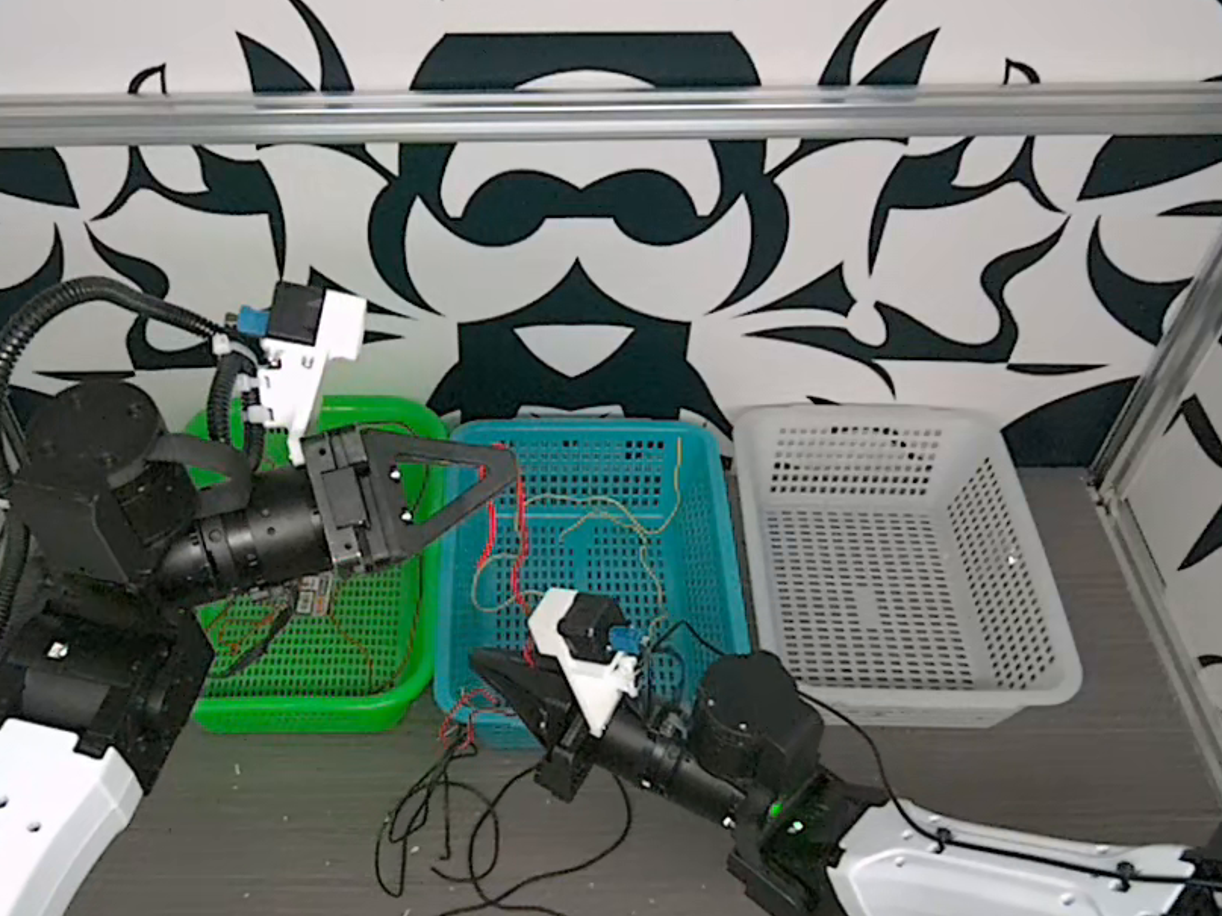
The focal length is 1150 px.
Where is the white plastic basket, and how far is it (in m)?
(901, 562), 1.163 m
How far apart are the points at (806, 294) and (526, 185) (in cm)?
30.0
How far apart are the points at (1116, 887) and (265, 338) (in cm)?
47.1
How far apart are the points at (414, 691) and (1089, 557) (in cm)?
75.1
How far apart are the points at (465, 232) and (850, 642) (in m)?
0.529
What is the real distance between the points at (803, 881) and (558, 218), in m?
0.668
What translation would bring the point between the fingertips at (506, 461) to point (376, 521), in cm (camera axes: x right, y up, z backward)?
-6.3, -3.3, 3.1
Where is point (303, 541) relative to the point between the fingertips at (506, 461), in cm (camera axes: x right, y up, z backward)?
-9.7, -4.3, 3.8
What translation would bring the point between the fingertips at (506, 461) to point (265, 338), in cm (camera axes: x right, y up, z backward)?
-11.9, 5.8, 2.2
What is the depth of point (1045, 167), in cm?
102.5
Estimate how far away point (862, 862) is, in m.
0.613
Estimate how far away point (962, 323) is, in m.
1.152
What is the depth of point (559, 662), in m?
0.669
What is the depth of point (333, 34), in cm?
92.8
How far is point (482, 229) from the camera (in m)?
1.049
